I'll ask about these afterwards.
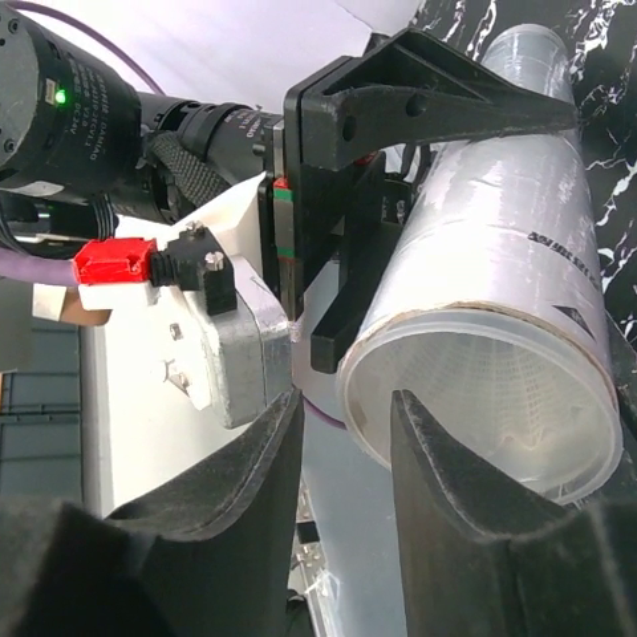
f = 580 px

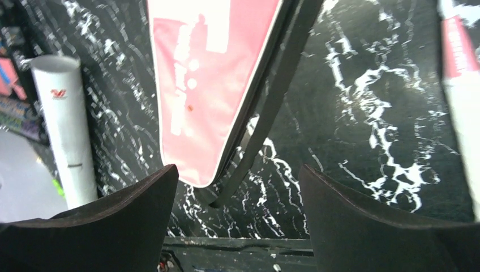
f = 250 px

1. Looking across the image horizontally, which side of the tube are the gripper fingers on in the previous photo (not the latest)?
Left
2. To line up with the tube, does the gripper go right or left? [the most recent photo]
Left
